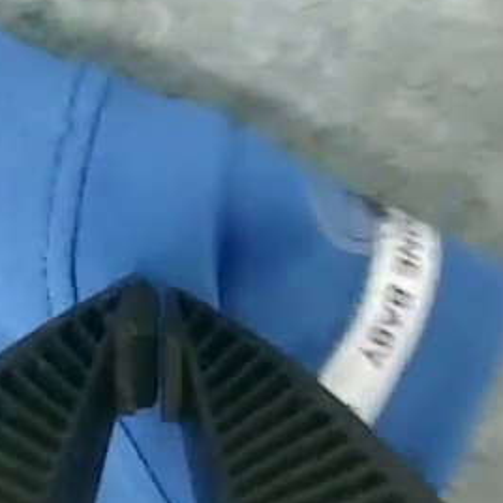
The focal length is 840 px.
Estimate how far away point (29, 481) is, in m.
0.089
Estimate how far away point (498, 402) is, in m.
0.156
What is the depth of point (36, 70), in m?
0.124
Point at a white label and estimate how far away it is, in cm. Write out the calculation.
Position in the image: (361, 372)
Edge pixels: (359, 307), (421, 331)
Size in the image = sqrt((421 - 359)**2 + (331 - 307)**2) = 66 px
Actual size ~ 1.0 cm
Distance from the camera = focal length * actual size / size in the image = 840 * 1.0 / 66 = 12.7 cm
